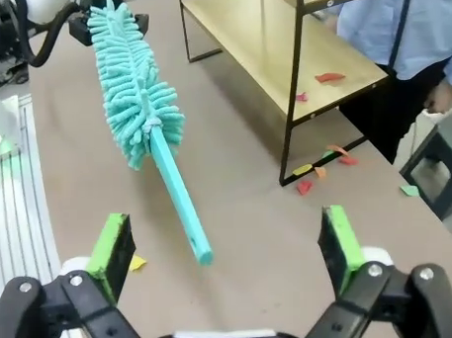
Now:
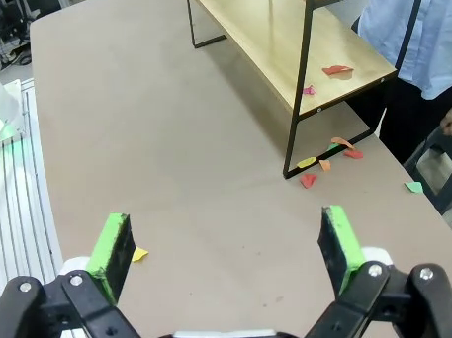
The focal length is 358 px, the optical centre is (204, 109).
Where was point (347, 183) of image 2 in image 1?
[342, 188]
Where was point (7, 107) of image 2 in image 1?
[5, 122]
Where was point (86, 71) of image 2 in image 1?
[83, 86]
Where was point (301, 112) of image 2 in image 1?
[294, 118]
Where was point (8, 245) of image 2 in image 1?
[6, 258]
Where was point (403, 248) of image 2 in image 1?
[403, 252]
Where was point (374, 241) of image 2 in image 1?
[374, 242]
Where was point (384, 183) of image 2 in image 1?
[379, 187]
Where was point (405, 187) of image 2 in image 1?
[400, 190]
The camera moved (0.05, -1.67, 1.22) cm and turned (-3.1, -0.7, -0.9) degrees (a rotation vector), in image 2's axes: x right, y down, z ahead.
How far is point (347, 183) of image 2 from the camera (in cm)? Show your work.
In image 1: (342, 188)
Lens distortion: too large to triangulate
Estimated depth ≈ 56.6 cm
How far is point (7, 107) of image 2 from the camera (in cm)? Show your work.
In image 1: (5, 122)
Lens distortion: too large to triangulate
Estimated depth ≈ 90.4 cm
